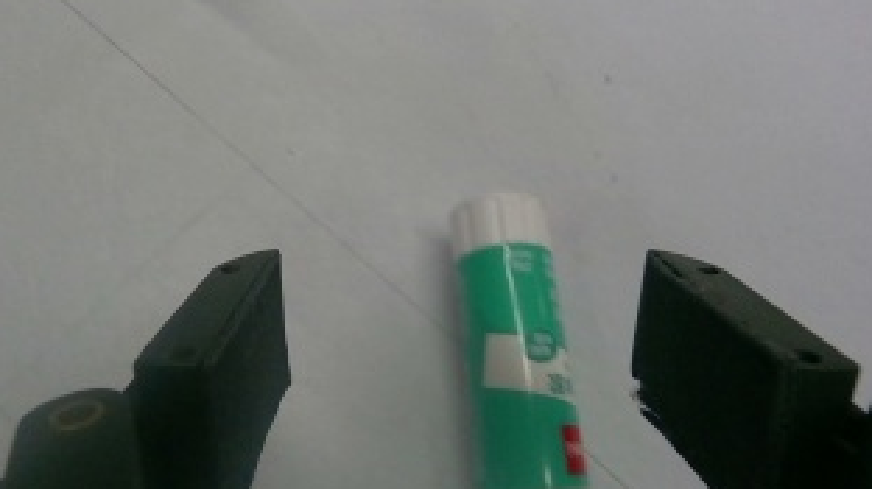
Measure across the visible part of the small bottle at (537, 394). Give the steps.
Actual size ≈ 2.2 cm
Endpoints: (475, 400), (572, 391)
Size in the image = √((572 - 475)² + (400 - 391)²) = 97 px
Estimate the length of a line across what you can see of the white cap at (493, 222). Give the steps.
Actual size ≈ 2.3 cm
Endpoints: (452, 228), (543, 216)
Size in the image = √((543 - 452)² + (228 - 216)²) = 92 px
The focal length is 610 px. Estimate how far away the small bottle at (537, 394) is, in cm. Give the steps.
Depth = focal length · actual size / size in the image = 610 · 2.2 / 97 = 13.8 cm
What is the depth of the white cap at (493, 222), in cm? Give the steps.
Depth = focal length · actual size / size in the image = 610 · 2.3 / 92 = 15.2 cm
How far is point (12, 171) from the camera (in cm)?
17.9
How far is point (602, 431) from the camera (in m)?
0.16
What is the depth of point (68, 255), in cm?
17.1
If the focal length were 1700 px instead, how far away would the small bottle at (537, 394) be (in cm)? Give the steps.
Depth = focal length · actual size / size in the image = 1700 · 2.2 / 97 = 38.6 cm
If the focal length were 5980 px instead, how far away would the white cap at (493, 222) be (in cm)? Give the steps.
Depth = focal length · actual size / size in the image = 5980 · 2.3 / 92 = 149.5 cm
